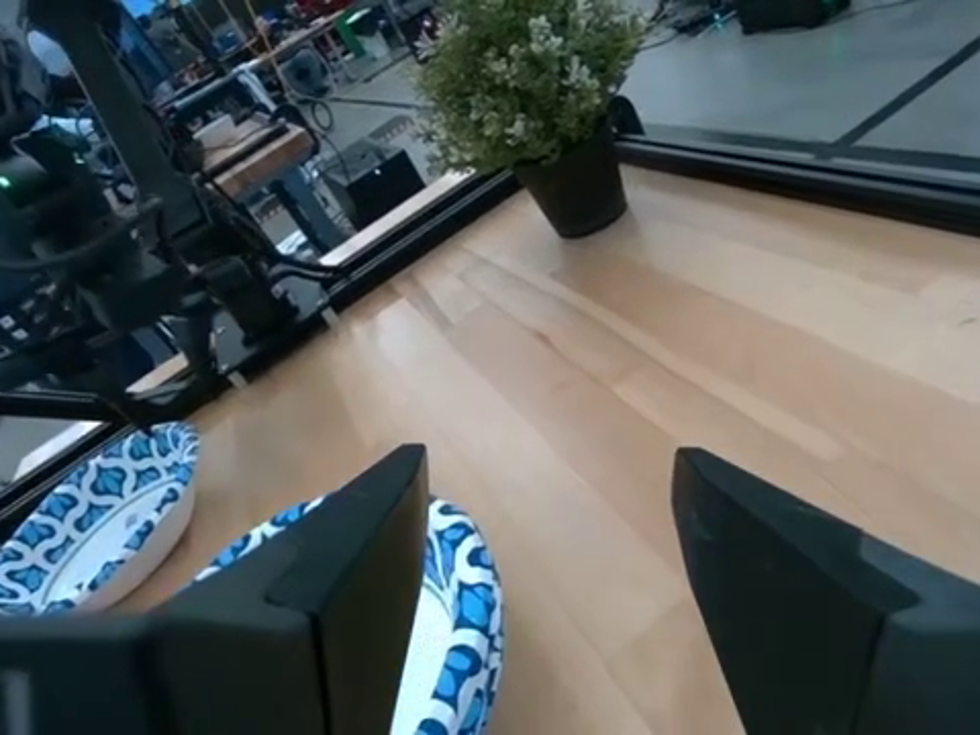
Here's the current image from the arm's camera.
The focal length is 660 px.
| the small green potted plant above/below tool axis (wrist cam) | up by 85 mm |
| the small green potted plant approach-axis distance ahead of gripper | 385 mm |
